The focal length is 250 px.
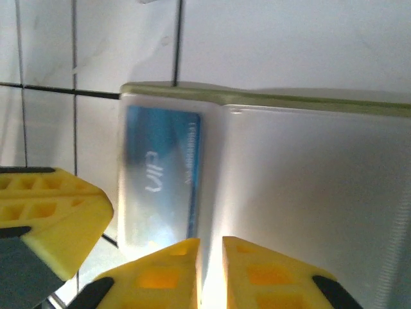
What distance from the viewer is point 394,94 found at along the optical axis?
0.246 ft

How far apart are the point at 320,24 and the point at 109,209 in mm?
124

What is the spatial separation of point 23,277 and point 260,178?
0.110 m

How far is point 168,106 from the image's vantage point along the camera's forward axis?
0.118 m

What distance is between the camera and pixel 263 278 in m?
0.071

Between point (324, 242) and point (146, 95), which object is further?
point (146, 95)

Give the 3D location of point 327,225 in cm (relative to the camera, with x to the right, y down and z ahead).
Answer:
(4.1, 2.3, 8.5)

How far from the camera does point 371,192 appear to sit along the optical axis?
7.6 cm

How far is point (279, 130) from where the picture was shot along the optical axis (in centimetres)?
8.9

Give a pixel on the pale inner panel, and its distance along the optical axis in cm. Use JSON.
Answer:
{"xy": [308, 187], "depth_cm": 8.7}

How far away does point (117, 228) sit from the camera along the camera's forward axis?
0.545 feet

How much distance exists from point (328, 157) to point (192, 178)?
54 millimetres

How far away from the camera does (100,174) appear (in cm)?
17.6

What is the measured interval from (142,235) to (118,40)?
4.43 inches

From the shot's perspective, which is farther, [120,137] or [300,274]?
[120,137]

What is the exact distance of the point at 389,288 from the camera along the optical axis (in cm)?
7.7

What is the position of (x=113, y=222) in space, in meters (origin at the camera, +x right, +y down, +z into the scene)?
(-0.062, 0.045, 0.172)

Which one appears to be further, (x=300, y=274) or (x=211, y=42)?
(x=211, y=42)
